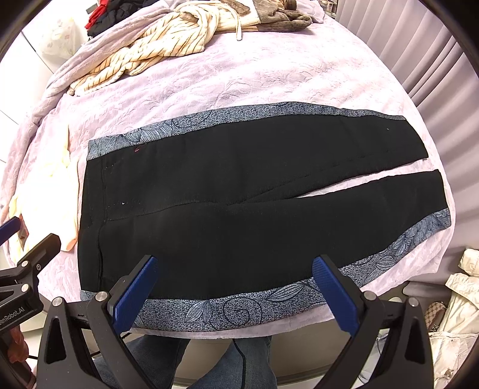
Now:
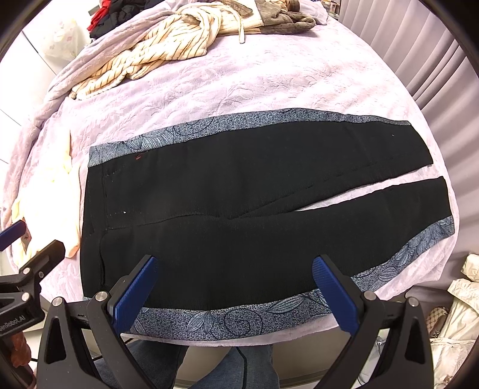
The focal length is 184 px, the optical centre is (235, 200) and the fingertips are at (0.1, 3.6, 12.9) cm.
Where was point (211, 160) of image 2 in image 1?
[209, 151]
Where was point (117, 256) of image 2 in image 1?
[116, 247]
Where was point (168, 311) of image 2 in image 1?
[166, 301]
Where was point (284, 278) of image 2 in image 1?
[282, 265]
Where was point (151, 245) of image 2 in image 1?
[150, 234]
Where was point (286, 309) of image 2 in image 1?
[285, 297]
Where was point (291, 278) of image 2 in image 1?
[290, 264]
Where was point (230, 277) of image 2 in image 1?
[228, 264]
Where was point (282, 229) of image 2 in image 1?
[280, 216]
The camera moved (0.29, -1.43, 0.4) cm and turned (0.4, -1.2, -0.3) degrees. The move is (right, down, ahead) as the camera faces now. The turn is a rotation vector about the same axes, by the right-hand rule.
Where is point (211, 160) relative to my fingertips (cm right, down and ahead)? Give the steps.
In image 1: (209, 151)
Lens distortion: small
Without the rotation = (209, 151) rotated by (-0.4, 1.2, 0.3) degrees = (213, 152)
Shift in y = 152 - 160 = -8 px, too small to triangulate
Depth ≈ 28.6 cm
Right of the camera ≈ -3.8 cm
Down from the camera ≈ -6.4 cm
From the fingertips = (right, down, depth) - fingertips = (-3.8, -6.4, 28.6) - (0.1, 3.6, 12.9) = (-3.9, -10.0, 15.7) cm
Would closing now pinch that exact spot? no
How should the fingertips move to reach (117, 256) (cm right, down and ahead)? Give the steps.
In image 1: (116, 247)
Lens distortion: too large to triangulate
Depth ≈ 23.6 cm
Right of the camera ≈ -18.5 cm
Down from the camera ≈ 8.9 cm
From the fingertips = (right, down, depth) - fingertips = (-18.5, 8.9, 23.6) - (0.1, 3.6, 12.9) = (-18.6, 5.3, 10.7) cm
Would closing now pinch that exact spot? no
